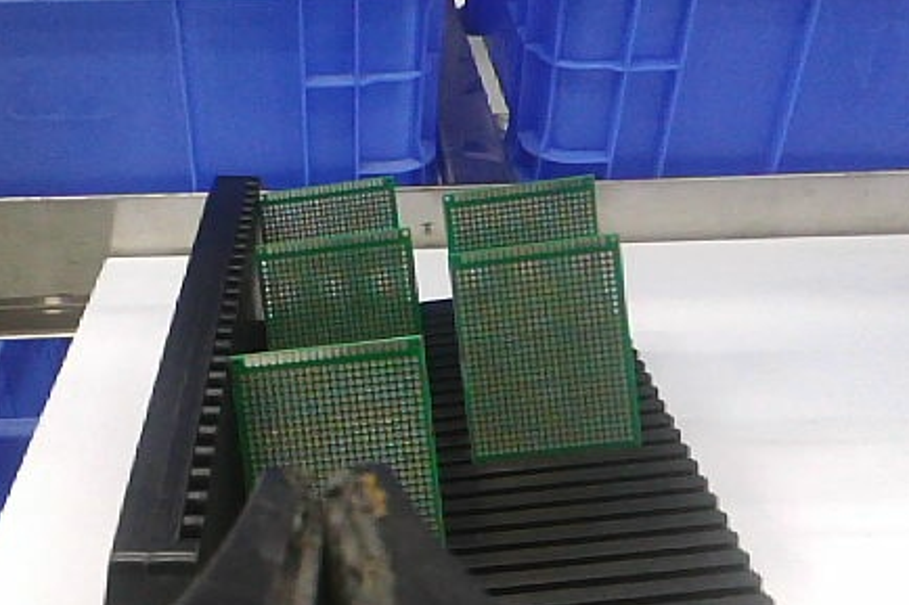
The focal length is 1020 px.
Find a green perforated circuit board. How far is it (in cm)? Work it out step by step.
Location: (543, 331)
Edge pixels: (533, 246), (558, 452)
Size in pixels = √((558 - 533)² + (452 - 246)²) = 208 px
True size ≈ 7.4 cm
Distance = focal length × true size / size in pixels = 1020 × 7.4 / 208 = 36.3 cm
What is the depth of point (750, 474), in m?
0.402
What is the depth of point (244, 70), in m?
0.545
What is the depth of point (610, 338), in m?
0.362
